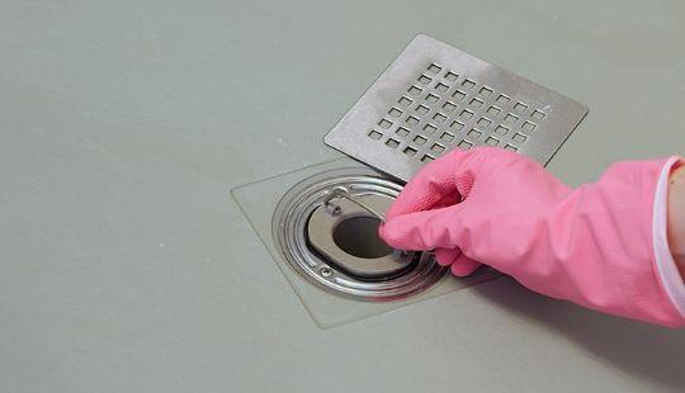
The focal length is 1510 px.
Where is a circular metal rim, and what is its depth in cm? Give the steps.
Location: (315, 265)
Edges: (284, 194), (414, 294)
Apparent span = √((414 − 284)² + (294 − 194)²) = 164 px
Physical span ≈ 11.1 cm
Distance from the camera = focal length × physical span / apparent span = 1510 × 11.1 / 164 = 102.2 cm
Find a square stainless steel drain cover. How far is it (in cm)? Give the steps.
Location: (449, 110)
Edges: (332, 128), (584, 105)
Apparent span = √((584 − 332)² + (128 − 105)²) = 253 px
Physical span ≈ 18.4 cm
Distance from the camera = focal length × physical span / apparent span = 1510 × 18.4 / 253 = 109.8 cm
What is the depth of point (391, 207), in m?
1.02
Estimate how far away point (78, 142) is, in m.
1.06
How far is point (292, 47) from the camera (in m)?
1.15
